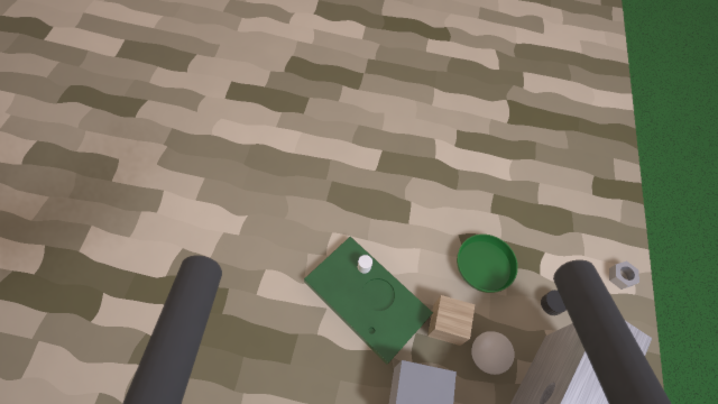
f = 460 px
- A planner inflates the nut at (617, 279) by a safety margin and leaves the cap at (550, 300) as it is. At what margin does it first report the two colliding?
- about 6.6 centimetres
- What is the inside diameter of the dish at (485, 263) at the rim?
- about 6.4 centimetres
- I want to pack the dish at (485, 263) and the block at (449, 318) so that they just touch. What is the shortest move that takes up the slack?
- about 2.5 centimetres
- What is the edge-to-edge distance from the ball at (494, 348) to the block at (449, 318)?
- about 0.8 centimetres
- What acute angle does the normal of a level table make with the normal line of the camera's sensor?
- about 28°
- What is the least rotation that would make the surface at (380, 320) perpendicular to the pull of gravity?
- about 0°
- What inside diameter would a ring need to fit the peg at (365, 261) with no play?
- about 1.4 centimetres
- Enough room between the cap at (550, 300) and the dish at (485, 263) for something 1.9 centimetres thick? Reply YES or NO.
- YES
